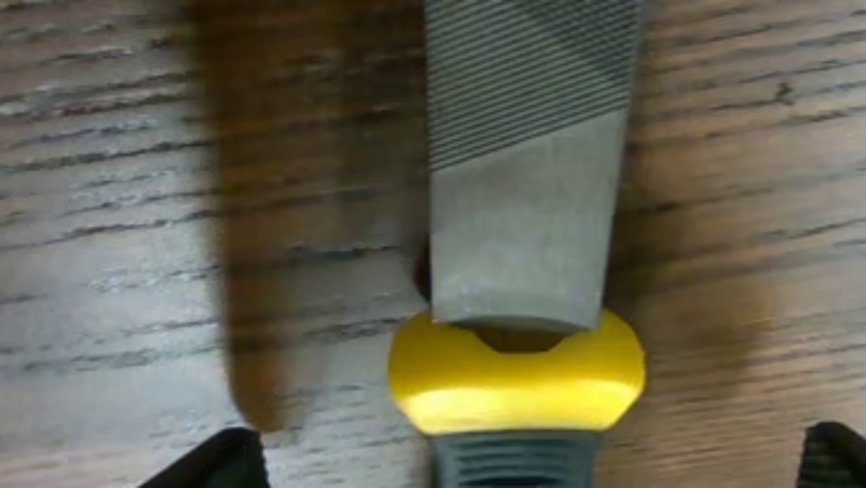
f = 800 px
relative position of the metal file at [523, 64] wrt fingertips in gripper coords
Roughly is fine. Using the gripper's own axes, the move from the fingertips to the metal file at [523, 64] is 0 cm left, 5 cm up and 1 cm back.
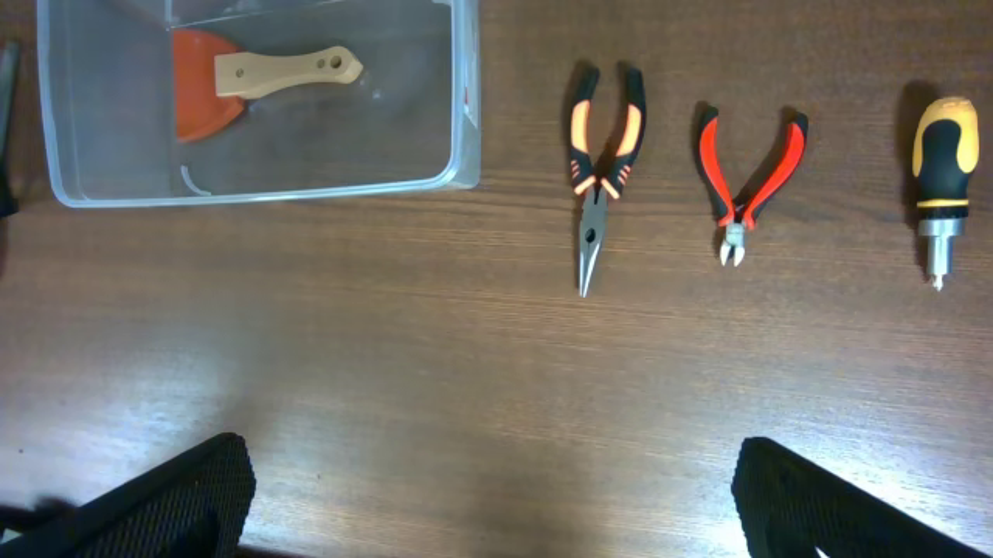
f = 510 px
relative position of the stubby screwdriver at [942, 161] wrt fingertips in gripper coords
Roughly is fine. Using the gripper's own axes, the move from the fingertips to the stubby screwdriver at [942, 161] is 28 cm right, 1 cm up and 24 cm forward.
